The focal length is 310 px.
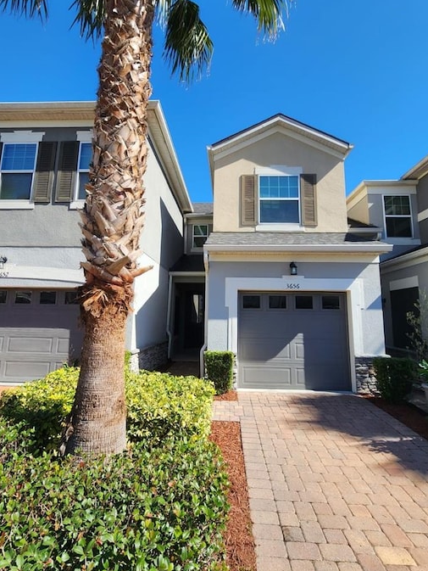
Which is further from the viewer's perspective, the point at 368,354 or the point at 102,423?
the point at 368,354

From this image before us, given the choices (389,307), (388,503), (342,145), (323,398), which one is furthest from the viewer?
(389,307)

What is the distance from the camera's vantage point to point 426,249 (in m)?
9.03

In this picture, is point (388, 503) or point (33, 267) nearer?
point (388, 503)

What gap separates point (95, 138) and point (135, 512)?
11.3 ft

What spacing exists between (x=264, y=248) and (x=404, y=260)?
5.24m

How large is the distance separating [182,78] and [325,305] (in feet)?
21.7

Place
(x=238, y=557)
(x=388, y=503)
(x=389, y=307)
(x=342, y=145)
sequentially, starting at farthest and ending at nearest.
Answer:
1. (x=389, y=307)
2. (x=342, y=145)
3. (x=388, y=503)
4. (x=238, y=557)

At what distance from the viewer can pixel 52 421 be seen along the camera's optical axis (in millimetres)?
4044

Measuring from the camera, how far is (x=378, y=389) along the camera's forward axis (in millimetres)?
8028

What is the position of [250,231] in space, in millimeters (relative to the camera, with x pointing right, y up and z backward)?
(1150, 1719, -9787)

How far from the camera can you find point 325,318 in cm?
877

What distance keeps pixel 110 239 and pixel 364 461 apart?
4772 mm

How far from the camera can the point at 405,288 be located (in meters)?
10.5

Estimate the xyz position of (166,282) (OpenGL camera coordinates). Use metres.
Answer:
(-1.94, 0.17, -12.95)

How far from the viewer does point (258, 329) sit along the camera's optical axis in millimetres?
8784

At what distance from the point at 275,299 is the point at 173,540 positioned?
733 cm

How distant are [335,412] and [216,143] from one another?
8360mm

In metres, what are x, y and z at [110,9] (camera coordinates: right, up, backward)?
(-1.23, 3.30, -3.63)

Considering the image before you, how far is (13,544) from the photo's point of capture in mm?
1777

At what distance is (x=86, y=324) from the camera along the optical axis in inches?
130

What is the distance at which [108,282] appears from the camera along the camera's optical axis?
324 cm

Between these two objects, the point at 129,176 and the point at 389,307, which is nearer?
the point at 129,176
